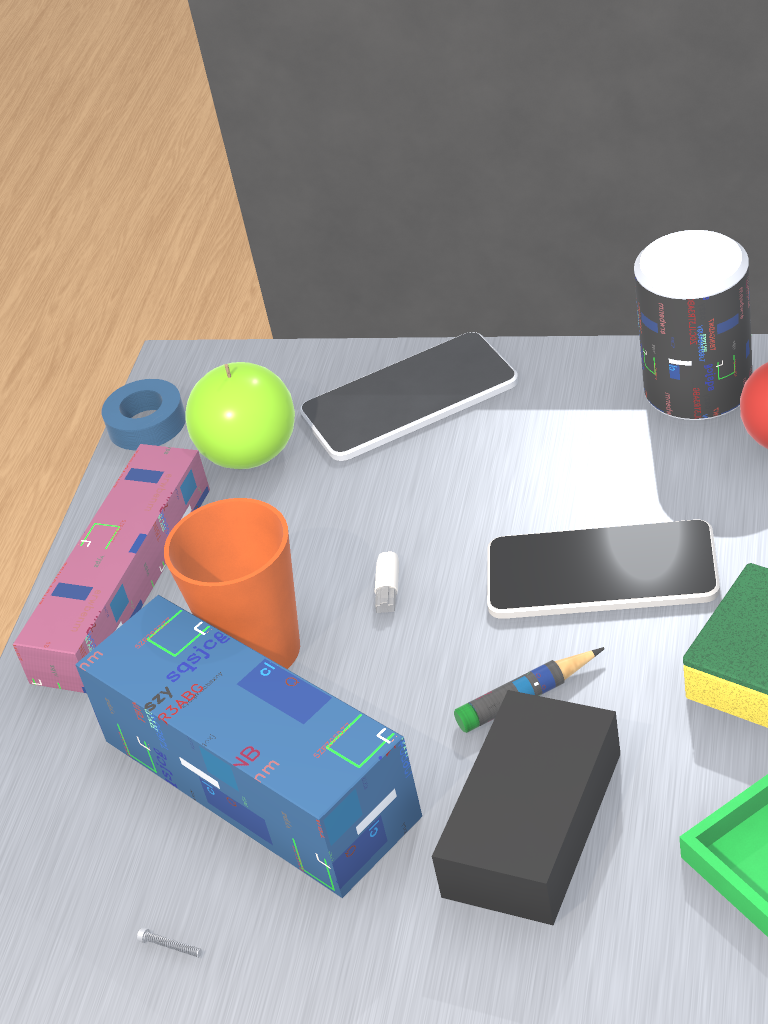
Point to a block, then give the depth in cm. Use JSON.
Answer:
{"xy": [528, 807], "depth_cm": 97.7}

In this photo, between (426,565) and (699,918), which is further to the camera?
(426,565)

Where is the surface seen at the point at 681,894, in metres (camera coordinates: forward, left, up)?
(0.965, -0.157, -0.202)

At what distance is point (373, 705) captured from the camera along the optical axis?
43.24 inches

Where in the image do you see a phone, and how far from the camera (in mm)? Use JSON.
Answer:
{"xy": [602, 569], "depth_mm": 1140}

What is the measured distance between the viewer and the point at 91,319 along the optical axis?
2.665 meters

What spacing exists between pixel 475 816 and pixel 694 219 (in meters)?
0.762

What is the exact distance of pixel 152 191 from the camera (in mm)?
2901

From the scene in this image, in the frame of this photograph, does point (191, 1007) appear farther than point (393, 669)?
No

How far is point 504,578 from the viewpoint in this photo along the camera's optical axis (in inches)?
45.19

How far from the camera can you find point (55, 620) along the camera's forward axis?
1142 millimetres

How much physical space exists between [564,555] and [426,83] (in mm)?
550

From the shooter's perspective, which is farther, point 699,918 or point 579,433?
point 579,433

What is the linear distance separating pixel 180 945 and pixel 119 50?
255.0 centimetres

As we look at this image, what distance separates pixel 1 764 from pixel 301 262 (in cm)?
71.3

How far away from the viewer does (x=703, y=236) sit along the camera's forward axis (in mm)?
1208

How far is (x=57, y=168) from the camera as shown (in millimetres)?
3002

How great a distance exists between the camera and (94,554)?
1.182 meters

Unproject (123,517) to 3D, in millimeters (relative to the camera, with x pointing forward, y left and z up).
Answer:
(1204, 171, -4)
